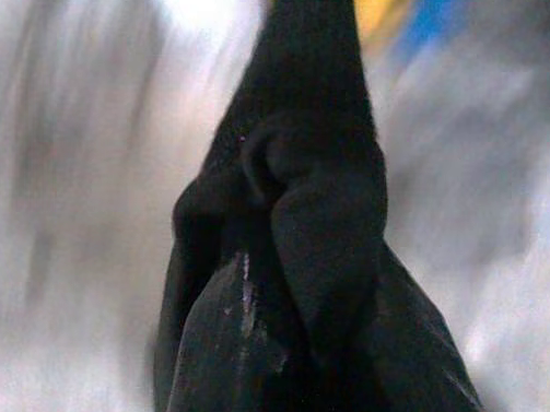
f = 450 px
Q1. Tell me the distance from the viewpoint to point x=542, y=12.
A1. 102.6 cm

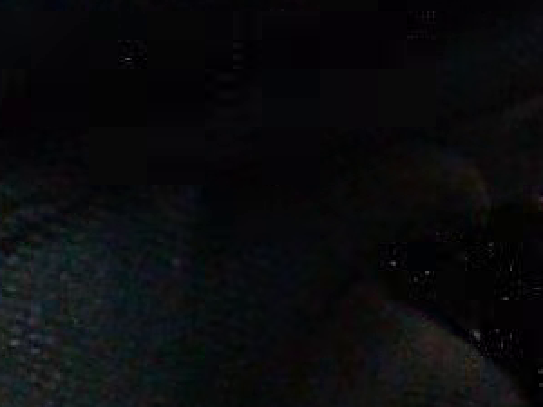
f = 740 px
Q2. Tell me the distance from the viewpoint to point x=138, y=185.
A2. 5.4 cm

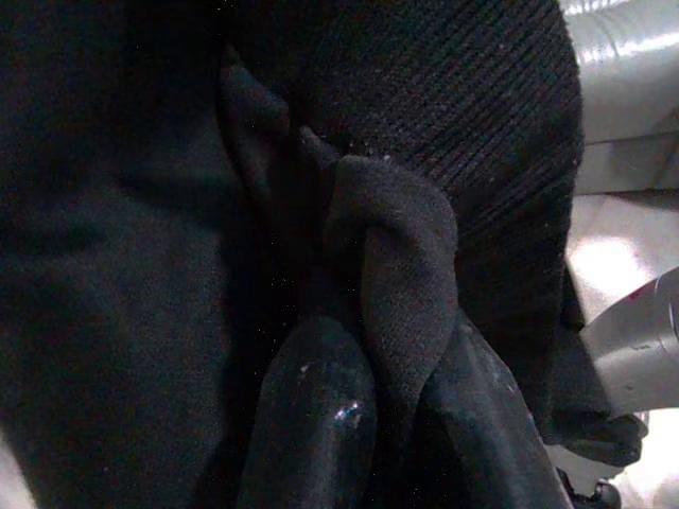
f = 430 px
Q3. Tell me the distance from the viewpoint to point x=638, y=316.
A3. 27.9 cm

